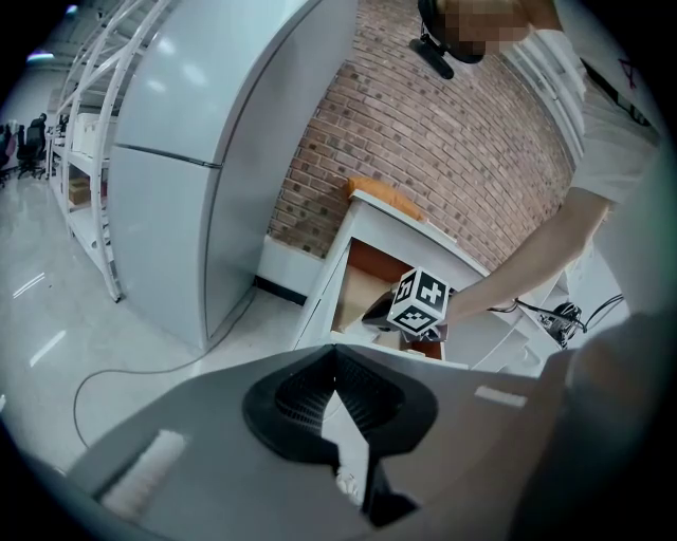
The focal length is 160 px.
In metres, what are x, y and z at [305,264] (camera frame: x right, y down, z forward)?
(-0.183, -0.018, 0.962)

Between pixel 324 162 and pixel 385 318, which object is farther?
pixel 324 162

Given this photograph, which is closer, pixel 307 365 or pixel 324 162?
pixel 307 365

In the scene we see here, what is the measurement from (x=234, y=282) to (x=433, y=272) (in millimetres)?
774

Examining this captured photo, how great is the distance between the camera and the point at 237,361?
610 millimetres

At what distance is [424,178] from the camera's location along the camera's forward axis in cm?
75.6

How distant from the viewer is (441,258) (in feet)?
1.140

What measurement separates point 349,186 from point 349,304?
0.510 m

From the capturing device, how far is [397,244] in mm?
354

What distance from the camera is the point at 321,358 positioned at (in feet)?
0.299

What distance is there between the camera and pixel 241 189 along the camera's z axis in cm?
41.3

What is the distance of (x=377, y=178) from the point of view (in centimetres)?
77.3

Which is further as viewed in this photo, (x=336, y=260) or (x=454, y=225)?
(x=454, y=225)

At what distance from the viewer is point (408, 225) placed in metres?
0.312

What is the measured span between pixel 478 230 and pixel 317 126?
1.184 meters

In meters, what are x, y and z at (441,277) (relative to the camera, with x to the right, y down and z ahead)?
(0.279, 0.026, 0.375)

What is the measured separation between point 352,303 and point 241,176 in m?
0.474

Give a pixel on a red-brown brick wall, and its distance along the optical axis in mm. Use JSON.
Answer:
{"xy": [444, 138], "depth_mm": 649}
